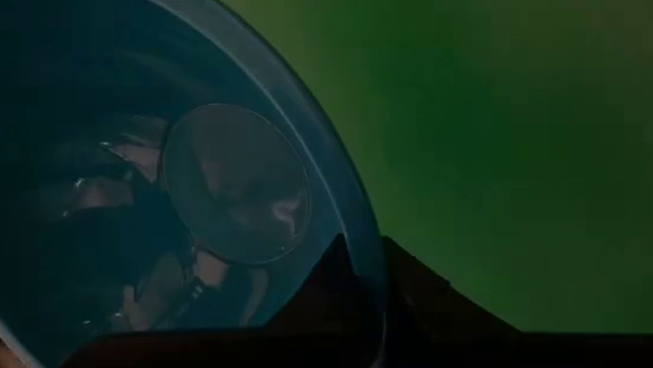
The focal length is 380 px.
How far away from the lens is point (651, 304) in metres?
0.174

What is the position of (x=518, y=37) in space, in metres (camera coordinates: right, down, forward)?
(0.092, -0.070, 0.179)

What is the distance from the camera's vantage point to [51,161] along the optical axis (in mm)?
148

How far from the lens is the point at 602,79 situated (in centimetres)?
16.5

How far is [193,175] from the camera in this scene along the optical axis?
150 millimetres

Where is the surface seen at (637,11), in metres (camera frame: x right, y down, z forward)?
(0.131, -0.073, 0.154)

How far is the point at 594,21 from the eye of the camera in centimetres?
16.2

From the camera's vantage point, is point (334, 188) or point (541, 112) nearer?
point (334, 188)

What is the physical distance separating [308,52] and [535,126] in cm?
13.8

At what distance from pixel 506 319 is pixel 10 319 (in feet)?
0.761

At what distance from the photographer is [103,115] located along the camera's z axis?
14.3cm

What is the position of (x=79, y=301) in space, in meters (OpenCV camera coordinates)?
(-0.099, 0.047, 0.156)

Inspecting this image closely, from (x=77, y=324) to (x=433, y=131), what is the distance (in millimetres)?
188

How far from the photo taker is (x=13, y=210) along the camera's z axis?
0.486 feet

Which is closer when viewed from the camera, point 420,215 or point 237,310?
point 237,310

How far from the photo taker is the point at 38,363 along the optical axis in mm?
146

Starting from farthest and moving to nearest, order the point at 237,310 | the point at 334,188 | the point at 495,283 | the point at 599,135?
the point at 495,283 > the point at 599,135 > the point at 237,310 > the point at 334,188

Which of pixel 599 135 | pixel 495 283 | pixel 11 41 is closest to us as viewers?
pixel 11 41

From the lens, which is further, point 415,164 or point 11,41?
point 415,164

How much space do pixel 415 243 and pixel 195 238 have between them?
0.131 m

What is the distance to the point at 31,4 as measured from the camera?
0.112 metres

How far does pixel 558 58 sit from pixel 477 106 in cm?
4.1

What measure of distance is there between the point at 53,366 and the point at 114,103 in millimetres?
102
